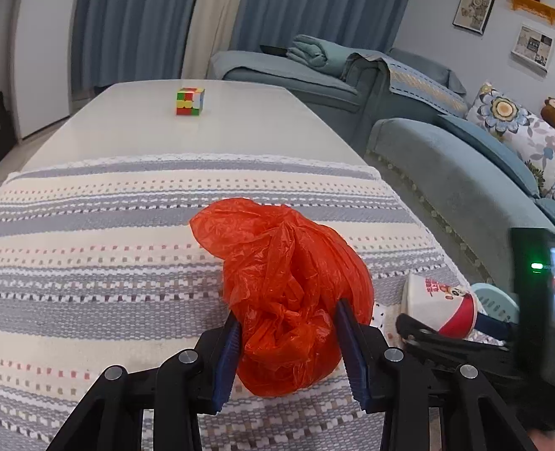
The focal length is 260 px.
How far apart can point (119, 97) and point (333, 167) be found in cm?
66.6

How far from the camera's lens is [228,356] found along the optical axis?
0.273 ft

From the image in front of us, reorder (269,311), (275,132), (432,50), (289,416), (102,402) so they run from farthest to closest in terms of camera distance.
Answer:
(432,50)
(275,132)
(289,416)
(269,311)
(102,402)

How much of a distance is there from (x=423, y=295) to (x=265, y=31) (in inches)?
87.23

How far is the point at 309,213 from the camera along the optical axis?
316 millimetres

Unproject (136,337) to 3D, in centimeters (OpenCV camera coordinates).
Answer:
(-10.9, 8.3, 16.2)

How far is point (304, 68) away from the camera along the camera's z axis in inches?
50.34

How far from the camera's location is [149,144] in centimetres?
39.1

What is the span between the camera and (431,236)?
0.348 m

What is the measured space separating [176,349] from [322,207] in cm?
24.8

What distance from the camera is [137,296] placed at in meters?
0.189

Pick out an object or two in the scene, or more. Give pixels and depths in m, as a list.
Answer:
- crumpled red plastic bag [288,297]: 0.114 m

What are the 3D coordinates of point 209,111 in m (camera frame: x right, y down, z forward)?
(-0.163, -0.272, 0.560)

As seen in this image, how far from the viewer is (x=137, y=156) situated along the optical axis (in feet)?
1.166

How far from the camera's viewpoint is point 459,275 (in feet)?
0.952

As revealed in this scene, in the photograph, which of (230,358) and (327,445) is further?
(327,445)

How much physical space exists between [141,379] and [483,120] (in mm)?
1626

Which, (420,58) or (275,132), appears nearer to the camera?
(275,132)
